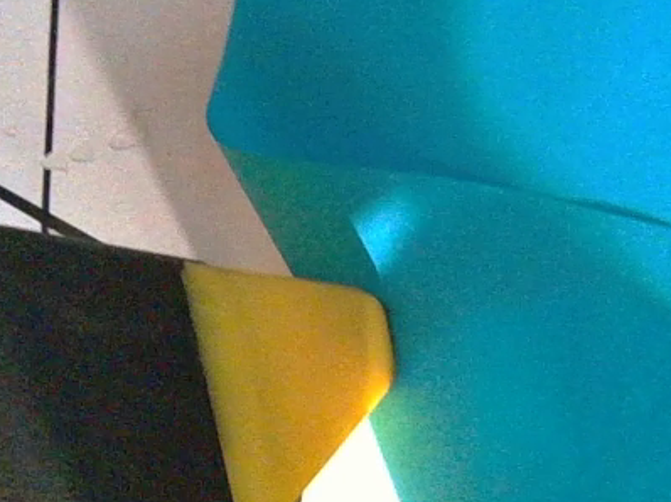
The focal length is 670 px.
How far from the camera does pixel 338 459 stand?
0.119 m

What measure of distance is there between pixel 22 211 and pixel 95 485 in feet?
0.439

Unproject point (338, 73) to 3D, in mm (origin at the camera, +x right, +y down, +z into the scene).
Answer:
(1, -29, 112)

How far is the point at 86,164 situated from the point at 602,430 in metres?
0.132

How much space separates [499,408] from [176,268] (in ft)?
0.167

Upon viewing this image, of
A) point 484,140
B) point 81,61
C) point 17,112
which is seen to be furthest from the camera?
point 17,112

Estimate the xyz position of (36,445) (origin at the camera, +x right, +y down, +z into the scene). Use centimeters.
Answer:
(-3.3, 2.1, 7.3)

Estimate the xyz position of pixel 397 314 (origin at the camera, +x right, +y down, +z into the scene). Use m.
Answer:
(0.010, 0.010, 0.107)

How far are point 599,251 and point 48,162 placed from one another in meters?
0.143

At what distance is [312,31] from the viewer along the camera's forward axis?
11.5 cm

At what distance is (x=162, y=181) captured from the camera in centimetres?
14.6

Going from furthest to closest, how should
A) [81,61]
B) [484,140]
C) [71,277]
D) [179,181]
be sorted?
[81,61]
[179,181]
[484,140]
[71,277]

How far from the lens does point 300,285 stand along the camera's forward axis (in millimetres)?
91

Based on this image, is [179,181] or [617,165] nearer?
[617,165]

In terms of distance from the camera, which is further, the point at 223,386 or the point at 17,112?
the point at 17,112

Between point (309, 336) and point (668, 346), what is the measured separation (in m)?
0.047

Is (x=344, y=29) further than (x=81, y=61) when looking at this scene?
No

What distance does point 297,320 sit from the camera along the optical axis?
0.294ft

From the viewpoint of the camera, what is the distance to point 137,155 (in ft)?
0.496

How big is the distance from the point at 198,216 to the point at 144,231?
2.0cm

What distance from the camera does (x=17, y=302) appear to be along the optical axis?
73mm

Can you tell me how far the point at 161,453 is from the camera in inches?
3.01

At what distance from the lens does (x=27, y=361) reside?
0.073m
